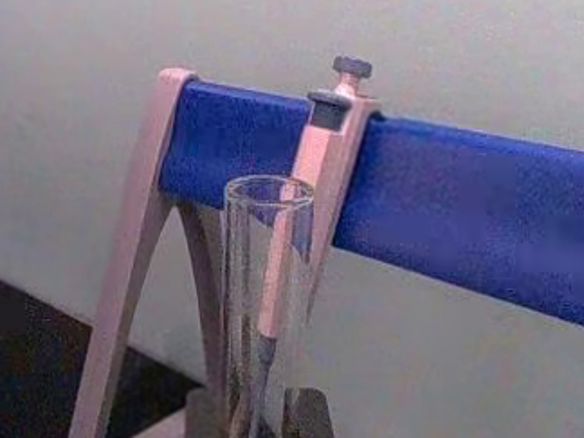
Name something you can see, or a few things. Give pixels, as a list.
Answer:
- clear tube (265, 310)

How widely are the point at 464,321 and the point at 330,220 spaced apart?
167 millimetres

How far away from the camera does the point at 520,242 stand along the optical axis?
30.9 centimetres

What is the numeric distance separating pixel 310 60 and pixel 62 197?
0.312 meters

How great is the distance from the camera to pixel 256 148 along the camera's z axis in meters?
0.382

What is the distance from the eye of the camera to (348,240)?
1.144 feet

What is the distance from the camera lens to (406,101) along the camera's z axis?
0.457 m

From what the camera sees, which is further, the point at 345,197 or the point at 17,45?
the point at 17,45

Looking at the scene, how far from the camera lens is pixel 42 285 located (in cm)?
71.7

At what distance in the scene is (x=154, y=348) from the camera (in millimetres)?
634

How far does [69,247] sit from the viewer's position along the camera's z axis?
681 millimetres

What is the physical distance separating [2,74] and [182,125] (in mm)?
371

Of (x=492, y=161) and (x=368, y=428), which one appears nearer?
(x=492, y=161)

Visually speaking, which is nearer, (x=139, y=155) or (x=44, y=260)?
(x=139, y=155)

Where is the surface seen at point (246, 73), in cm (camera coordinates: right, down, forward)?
(-3.4, -10.8, 52.0)

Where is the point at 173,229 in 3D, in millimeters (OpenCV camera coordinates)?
(-100, 9, 596)

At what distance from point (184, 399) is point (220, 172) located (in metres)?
0.259

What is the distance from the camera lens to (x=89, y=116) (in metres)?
0.627
